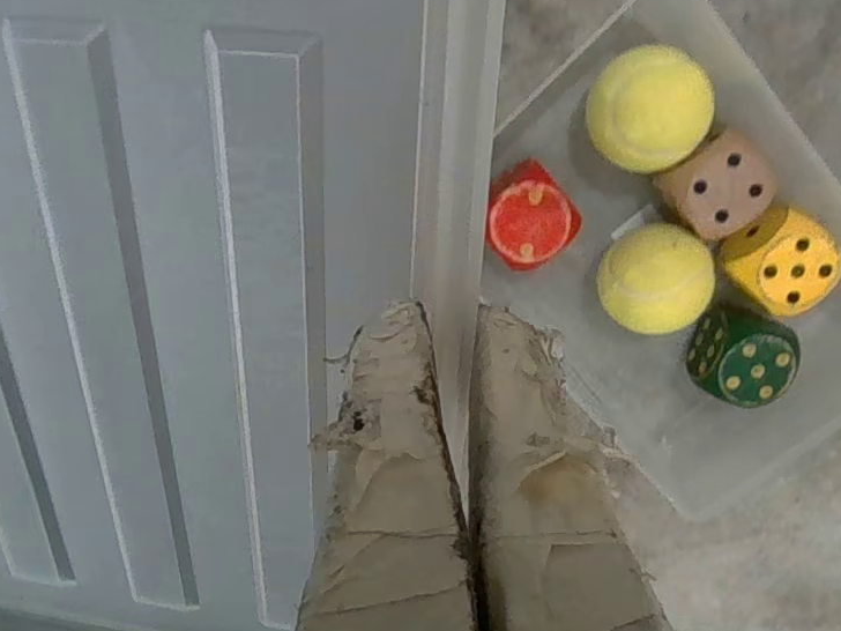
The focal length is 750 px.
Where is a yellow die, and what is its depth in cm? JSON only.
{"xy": [784, 260], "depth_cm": 41.9}
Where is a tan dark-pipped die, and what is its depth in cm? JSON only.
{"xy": [716, 183], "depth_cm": 40.5}
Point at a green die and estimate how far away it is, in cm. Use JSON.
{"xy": [743, 356], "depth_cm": 44.3}
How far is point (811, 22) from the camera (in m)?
0.42
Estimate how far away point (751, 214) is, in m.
0.41
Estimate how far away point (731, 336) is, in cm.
44.4
